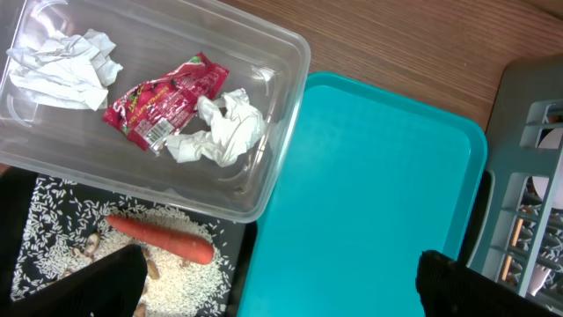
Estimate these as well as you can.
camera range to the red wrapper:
32.3 centimeters
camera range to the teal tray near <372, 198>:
40.1 centimeters
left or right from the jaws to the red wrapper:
left
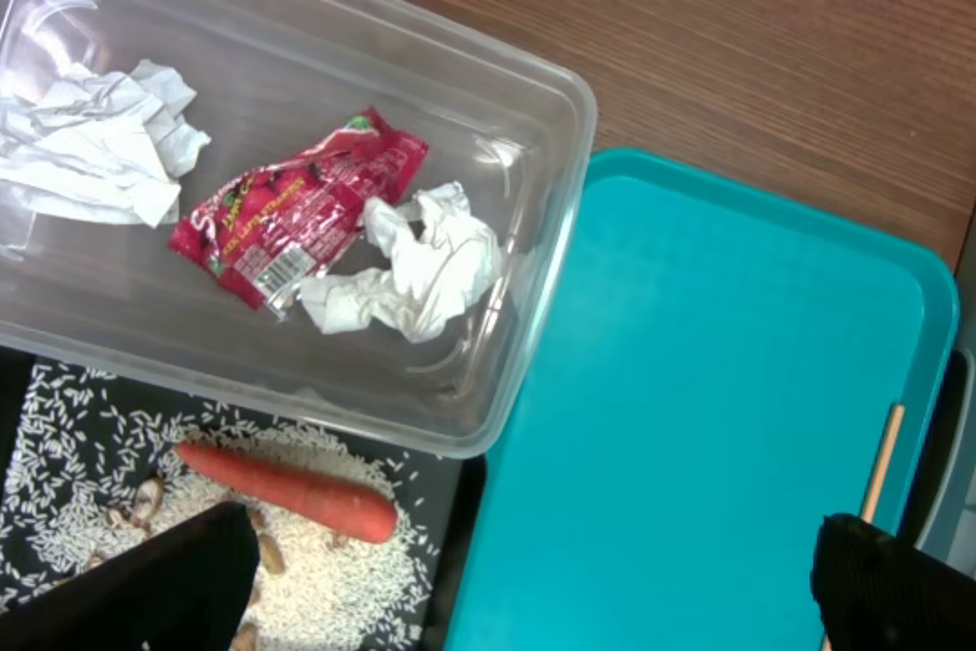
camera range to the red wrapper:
32.2 centimeters
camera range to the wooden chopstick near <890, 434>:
42.0 centimeters
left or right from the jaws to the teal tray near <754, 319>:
right
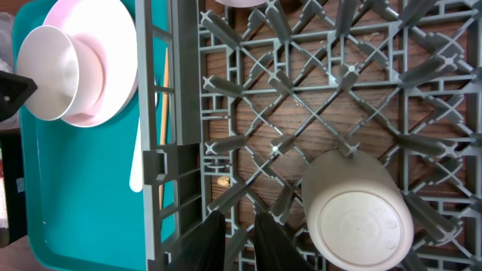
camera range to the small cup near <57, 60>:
34.2 centimeters
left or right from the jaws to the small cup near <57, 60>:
left
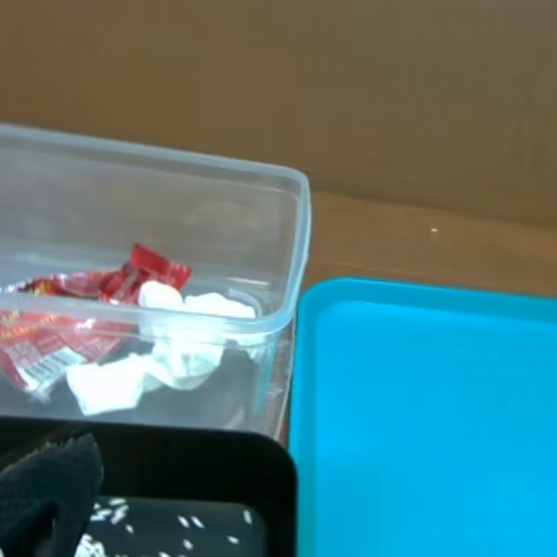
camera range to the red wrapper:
29.4 centimeters
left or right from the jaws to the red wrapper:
left
